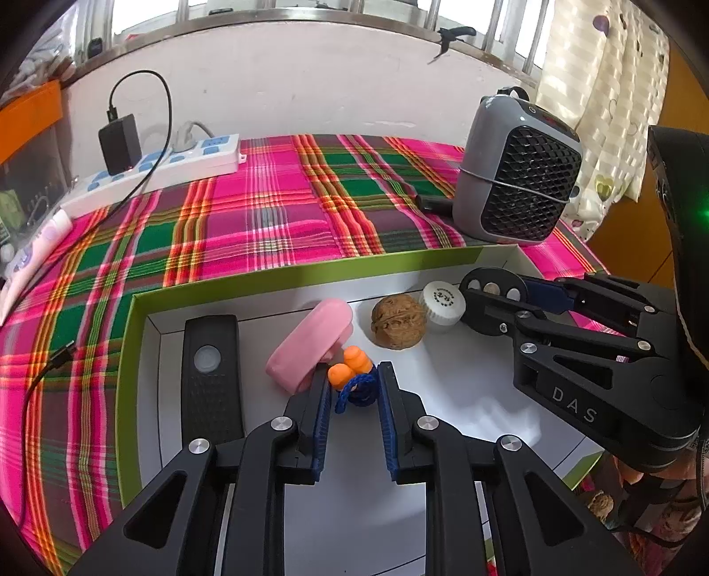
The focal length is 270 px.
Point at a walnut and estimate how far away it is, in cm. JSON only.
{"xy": [399, 321], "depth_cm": 12.8}
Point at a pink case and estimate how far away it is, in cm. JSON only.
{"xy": [310, 344], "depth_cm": 11.4}
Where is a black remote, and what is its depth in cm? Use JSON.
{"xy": [211, 377], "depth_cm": 9.7}
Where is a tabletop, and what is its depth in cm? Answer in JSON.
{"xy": [275, 208], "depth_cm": 21.3}
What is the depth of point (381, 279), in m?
0.148
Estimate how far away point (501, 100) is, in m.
0.134
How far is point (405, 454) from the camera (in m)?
0.067
